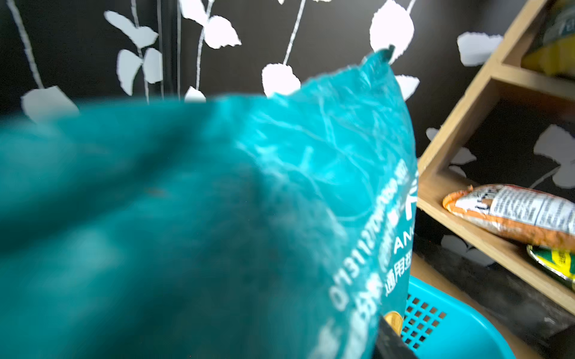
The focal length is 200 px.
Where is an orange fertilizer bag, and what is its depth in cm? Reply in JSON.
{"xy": [522, 211], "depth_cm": 21.4}
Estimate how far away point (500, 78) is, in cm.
19.7
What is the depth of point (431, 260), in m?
0.44
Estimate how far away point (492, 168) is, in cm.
43.4
